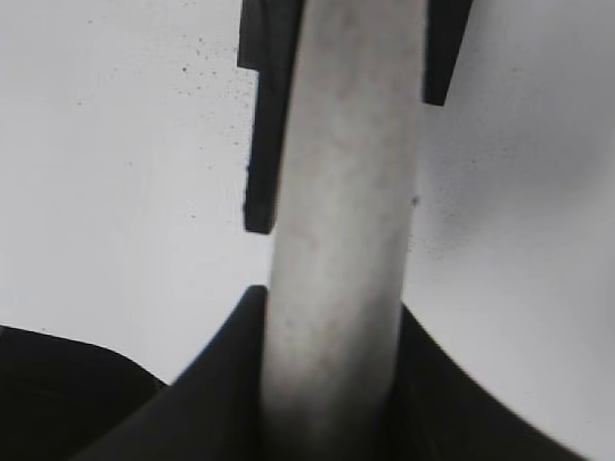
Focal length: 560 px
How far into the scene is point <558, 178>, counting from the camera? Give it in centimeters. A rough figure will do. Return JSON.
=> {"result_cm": 21}
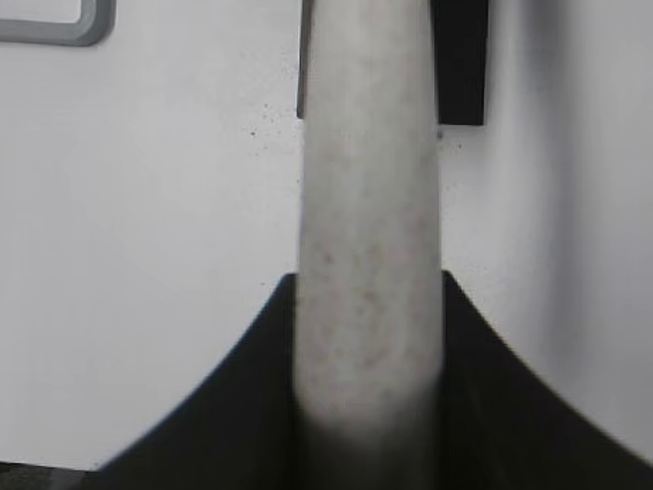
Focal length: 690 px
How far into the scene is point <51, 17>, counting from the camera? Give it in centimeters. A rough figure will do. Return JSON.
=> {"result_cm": 31}
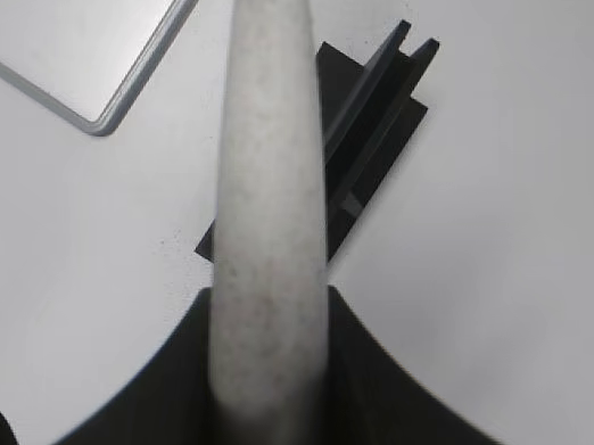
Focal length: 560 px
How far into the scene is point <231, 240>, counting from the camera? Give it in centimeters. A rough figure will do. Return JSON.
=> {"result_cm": 9}
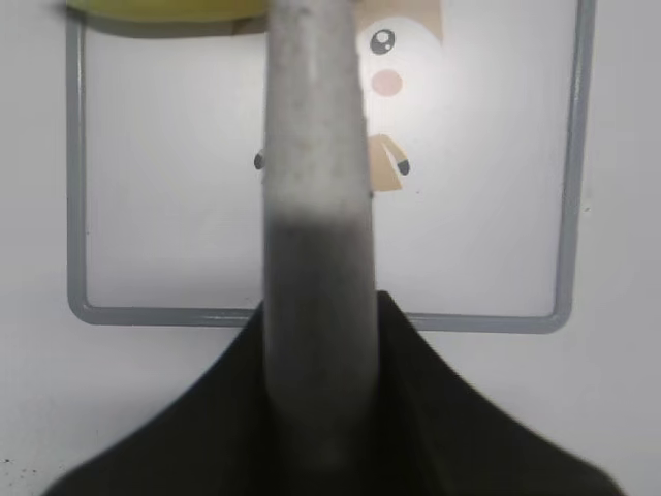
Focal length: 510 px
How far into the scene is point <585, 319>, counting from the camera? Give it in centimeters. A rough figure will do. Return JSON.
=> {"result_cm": 23}
